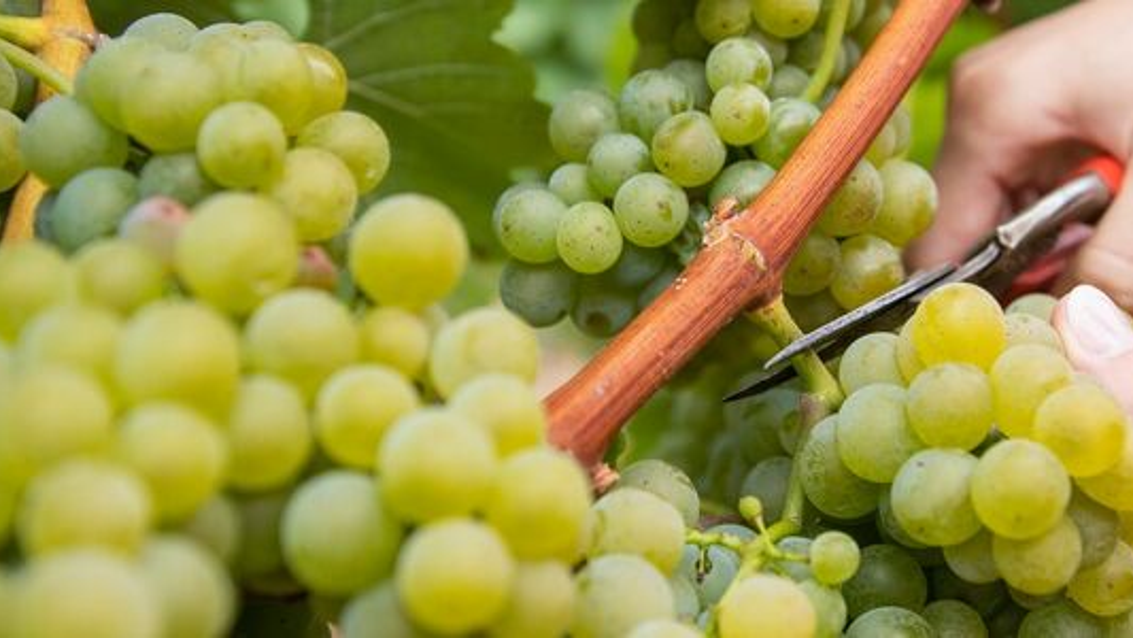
The straight-line distance between the single grape near (x=407, y=252) and the green grape near (x=83, y=509) is 59 millimetres.
The range from the camera to the green grape near (x=83, y=509) is 288 millimetres.
The single grape near (x=407, y=252) has a width of 16 millimetres.
In camera coordinates, the single grape near (x=407, y=252) has a depth of 321 millimetres.
The actual length of the green grape near (x=83, y=509) is close to 17 millimetres.
